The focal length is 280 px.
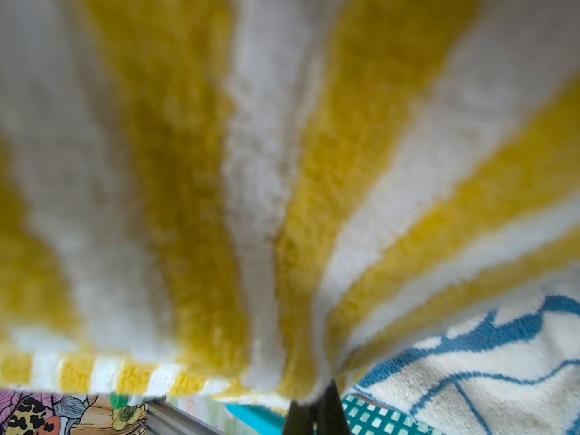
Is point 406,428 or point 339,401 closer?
point 339,401

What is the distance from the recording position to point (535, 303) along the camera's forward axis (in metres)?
0.126

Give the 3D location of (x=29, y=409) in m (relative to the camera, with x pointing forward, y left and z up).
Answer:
(0.499, 0.432, -0.299)

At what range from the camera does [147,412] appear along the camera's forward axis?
0.615m

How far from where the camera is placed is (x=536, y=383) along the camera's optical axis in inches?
5.36

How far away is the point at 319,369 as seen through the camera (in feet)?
0.264

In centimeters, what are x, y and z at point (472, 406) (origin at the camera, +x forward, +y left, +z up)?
(15.2, -10.6, -10.2)

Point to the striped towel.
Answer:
(266,157)

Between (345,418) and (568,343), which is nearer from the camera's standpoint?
(345,418)

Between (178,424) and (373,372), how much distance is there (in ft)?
1.669

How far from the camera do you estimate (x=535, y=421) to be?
5.49 inches

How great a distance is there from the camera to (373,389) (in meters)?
0.179

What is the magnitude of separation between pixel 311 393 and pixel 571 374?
0.493 ft

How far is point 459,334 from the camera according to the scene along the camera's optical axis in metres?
0.151

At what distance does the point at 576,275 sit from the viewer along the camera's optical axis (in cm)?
12.3

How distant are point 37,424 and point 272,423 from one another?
521 millimetres

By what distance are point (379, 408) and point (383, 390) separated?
0.063 meters

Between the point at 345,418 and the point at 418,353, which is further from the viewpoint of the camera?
the point at 418,353
